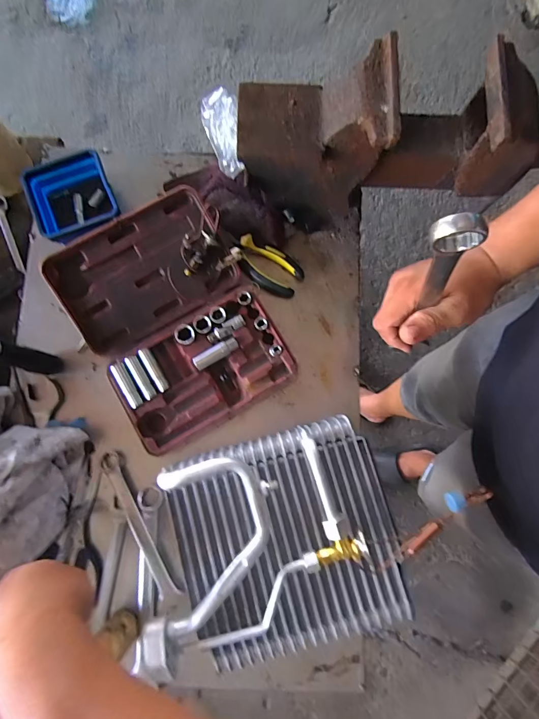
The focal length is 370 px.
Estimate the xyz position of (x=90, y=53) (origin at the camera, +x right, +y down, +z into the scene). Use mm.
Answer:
(-652, -1114, 1359)

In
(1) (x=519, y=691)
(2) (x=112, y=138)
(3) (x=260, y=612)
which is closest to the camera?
(3) (x=260, y=612)

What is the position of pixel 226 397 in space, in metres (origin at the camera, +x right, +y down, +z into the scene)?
(-0.061, 0.055, 0.532)

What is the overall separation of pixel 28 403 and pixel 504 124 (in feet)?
2.21

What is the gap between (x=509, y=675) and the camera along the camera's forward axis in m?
1.11

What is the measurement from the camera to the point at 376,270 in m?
1.37

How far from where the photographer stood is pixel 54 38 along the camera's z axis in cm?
134.1

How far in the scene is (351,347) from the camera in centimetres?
55.0

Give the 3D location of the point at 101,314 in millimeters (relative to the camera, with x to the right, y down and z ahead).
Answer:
(-233, -63, 520)

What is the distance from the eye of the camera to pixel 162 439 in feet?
1.65

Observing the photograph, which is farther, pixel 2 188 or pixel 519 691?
pixel 519 691

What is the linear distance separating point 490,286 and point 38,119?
157.9cm

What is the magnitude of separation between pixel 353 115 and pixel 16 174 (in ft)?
1.69

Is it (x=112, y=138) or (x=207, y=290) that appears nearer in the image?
(x=207, y=290)

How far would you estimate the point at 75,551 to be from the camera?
0.49 meters

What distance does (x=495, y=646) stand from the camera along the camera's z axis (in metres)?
1.17

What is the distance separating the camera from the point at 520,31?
155.7 cm

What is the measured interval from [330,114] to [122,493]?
54.0 centimetres

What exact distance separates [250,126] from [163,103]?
1.20 metres

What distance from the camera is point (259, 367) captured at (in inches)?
20.49

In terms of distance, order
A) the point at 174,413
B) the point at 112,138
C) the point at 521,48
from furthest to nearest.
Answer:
1. the point at 521,48
2. the point at 112,138
3. the point at 174,413

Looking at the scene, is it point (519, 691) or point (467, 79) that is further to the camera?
point (467, 79)

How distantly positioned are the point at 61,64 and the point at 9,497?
1.58 metres
